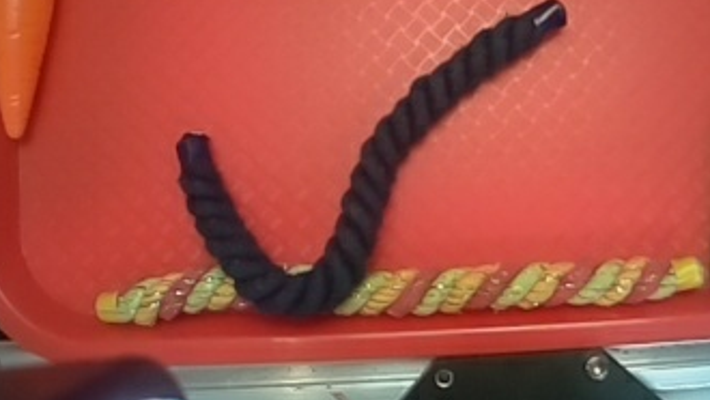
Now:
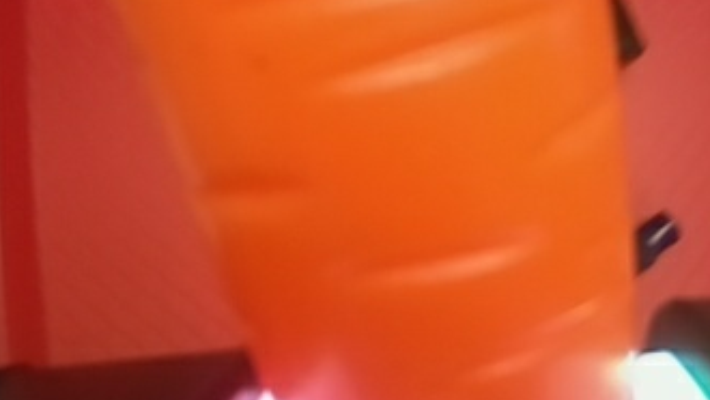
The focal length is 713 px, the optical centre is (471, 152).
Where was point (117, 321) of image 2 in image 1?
[77, 66]
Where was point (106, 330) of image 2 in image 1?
[67, 73]
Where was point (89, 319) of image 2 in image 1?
[54, 63]
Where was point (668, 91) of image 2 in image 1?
out of view
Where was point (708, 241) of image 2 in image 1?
[605, 38]
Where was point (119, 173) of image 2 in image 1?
out of view
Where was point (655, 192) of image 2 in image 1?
out of view
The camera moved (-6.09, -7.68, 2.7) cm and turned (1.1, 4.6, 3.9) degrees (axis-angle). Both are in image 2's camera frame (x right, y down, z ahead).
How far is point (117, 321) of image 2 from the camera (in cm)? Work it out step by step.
In image 1: (77, 66)
Lens distortion: too large to triangulate
Depth ≈ 24.4 cm
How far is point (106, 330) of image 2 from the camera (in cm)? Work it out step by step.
In image 1: (67, 73)
Lens distortion: too large to triangulate
Depth ≈ 24.3 cm
